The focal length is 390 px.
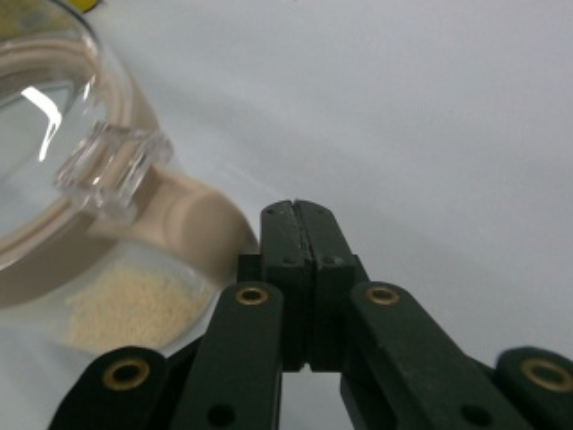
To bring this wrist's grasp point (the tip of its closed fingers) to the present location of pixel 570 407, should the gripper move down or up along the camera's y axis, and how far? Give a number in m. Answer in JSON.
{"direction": "down", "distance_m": 0.018}

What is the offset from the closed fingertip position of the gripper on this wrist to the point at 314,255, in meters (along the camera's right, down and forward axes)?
(0.004, 0.002, -0.031)

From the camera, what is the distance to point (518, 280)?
0.15 metres

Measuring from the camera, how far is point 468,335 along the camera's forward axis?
14.7 cm

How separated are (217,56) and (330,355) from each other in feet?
0.70

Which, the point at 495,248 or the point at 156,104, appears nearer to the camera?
the point at 495,248

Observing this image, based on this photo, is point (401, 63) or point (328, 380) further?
point (401, 63)

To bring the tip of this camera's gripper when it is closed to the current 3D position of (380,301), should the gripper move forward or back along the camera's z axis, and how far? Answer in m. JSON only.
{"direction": "back", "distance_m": 0.042}

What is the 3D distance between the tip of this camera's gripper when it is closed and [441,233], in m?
0.08

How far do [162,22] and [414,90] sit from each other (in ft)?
0.59

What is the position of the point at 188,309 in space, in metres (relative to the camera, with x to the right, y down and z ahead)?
(-0.041, 0.039, 0.161)

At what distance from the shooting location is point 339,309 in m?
0.08

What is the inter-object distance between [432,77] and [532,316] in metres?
0.13

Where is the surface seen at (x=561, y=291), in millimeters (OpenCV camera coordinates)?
(102, 28, 150)

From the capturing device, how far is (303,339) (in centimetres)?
8.0

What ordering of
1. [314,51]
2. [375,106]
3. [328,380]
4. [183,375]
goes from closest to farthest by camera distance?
[183,375] < [328,380] < [375,106] < [314,51]

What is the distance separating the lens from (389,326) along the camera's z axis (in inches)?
2.52

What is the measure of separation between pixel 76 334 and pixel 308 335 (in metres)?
0.13

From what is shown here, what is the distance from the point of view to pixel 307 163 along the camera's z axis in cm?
19.3

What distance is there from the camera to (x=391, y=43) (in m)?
0.23

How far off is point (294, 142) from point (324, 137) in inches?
0.62

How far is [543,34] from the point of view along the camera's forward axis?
0.705 ft

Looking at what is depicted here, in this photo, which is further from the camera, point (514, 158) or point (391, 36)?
point (391, 36)

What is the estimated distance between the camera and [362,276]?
83 mm

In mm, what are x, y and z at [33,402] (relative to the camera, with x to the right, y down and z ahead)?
(-104, 77, 153)

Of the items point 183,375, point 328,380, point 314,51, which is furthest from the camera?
point 314,51
